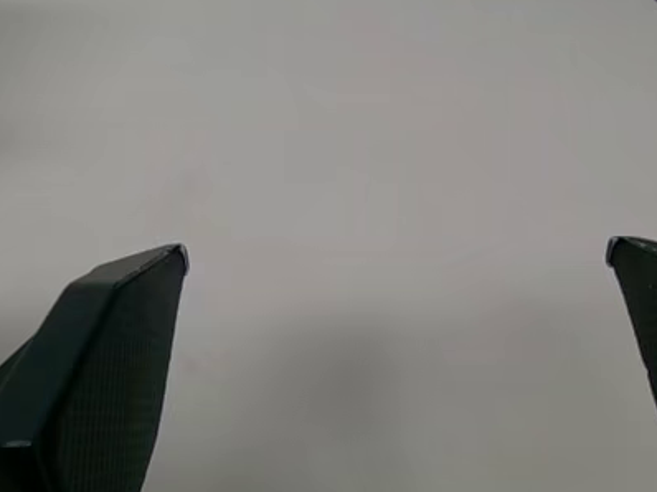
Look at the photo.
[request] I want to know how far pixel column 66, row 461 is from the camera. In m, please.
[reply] 0.064 m
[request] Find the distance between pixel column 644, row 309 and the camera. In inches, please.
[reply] 3.8 in
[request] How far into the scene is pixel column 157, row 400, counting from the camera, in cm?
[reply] 9.2 cm
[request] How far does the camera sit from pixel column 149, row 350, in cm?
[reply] 8.8 cm
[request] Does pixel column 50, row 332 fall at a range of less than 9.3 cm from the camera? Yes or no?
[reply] Yes
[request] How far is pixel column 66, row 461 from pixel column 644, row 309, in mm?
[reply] 79 mm
